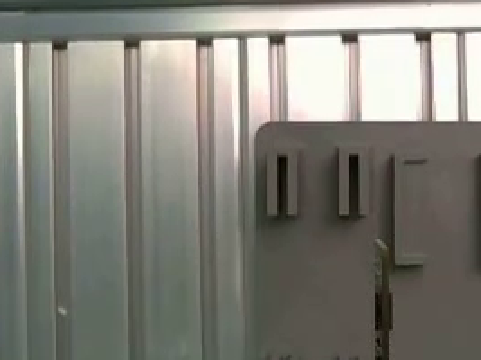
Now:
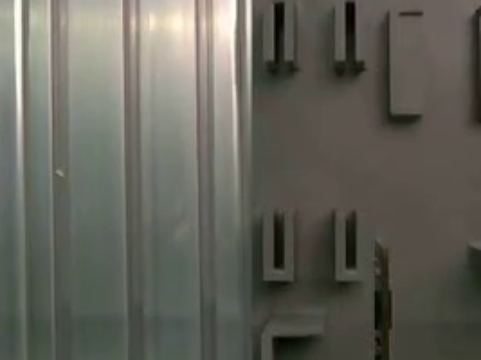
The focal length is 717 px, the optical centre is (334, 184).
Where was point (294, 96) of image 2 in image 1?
[297, 241]
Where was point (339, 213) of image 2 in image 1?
[343, 359]
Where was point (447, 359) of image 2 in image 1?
out of view
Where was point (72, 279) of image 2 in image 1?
out of view
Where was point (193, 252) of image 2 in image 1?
out of view
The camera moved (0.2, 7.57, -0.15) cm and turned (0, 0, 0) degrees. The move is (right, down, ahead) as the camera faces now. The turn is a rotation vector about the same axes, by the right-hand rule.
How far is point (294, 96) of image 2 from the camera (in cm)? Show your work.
In image 1: (297, 241)
Lens distortion: small
With the camera's turn undone = (297, 241) rotated by (0, 0, 0) degrees = (297, 241)
Shift in y = 241 - 96 = 145 px
Pixels from centre = 241 - 184 = 57 px
Depth = (focal length * move down - pixels from centre * move ahead) / shift = (717 * 7.57 - 57 * (-0.15)) / 145 = (5427.69 - (-8.55)) / 145 = 5436.24 / 145 = 37.5 cm
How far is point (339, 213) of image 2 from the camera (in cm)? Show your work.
In image 1: (343, 359)
Lens distortion: small
With the camera's turn undone = (343, 359) rotated by (0, 0, 0) degrees = (343, 359)
Shift in y = 359 - 213 = 146 px
Pixels from centre = 359 - 184 = 175 px
Depth = (focal length * move down - pixels from centre * move ahead) / shift = (717 * 7.57 - 175 * (-0.15)) / 146 = (5427.69 - (-26.25)) / 146 = 5453.94 / 146 = 37.4 cm
